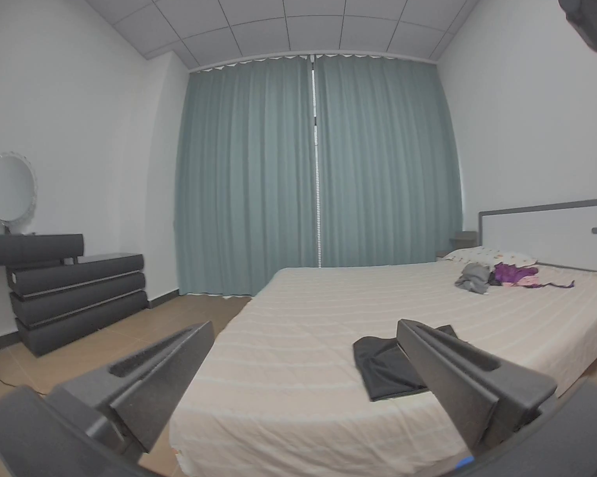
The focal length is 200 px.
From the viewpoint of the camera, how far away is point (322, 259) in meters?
2.053

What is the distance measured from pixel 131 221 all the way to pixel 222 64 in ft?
7.286

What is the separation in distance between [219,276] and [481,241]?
9.153 feet

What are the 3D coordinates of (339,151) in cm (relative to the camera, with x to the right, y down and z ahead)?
(42.1, -90.6, 197.6)

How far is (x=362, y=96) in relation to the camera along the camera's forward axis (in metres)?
1.924

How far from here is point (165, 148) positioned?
1.892 metres

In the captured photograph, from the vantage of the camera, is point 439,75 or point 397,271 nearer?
point 397,271

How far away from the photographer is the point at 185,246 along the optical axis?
2.177 metres

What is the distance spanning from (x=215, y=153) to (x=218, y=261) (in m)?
1.214

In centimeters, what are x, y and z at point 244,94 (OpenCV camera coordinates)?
(-66.4, -170.2, 203.6)

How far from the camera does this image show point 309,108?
77.72 inches

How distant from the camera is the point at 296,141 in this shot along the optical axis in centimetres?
200.6

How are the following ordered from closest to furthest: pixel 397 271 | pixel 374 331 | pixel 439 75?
1. pixel 374 331
2. pixel 397 271
3. pixel 439 75

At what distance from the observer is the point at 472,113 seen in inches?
57.38

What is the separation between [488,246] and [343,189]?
1569 millimetres

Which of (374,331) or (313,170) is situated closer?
(374,331)

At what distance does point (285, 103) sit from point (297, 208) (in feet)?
3.986

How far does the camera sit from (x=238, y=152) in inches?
81.82

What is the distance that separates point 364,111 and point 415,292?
196.3 cm

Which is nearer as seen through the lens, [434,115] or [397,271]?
[397,271]

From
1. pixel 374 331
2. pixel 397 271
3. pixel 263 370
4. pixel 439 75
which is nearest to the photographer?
pixel 263 370

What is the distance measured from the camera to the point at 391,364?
398 mm

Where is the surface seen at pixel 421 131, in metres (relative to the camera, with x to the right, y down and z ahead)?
(1.398, -1.200, 1.886)
